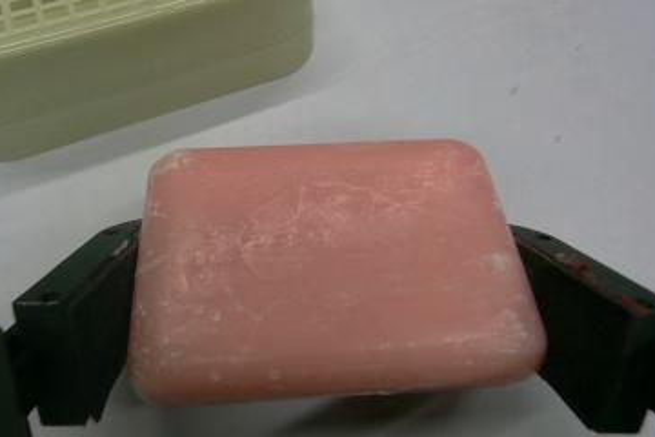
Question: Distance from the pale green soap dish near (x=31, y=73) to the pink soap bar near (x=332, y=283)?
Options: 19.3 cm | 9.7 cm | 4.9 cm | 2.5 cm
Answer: 9.7 cm

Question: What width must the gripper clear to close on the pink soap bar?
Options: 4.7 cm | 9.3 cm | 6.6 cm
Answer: 4.7 cm

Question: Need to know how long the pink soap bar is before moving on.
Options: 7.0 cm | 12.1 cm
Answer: 7.0 cm

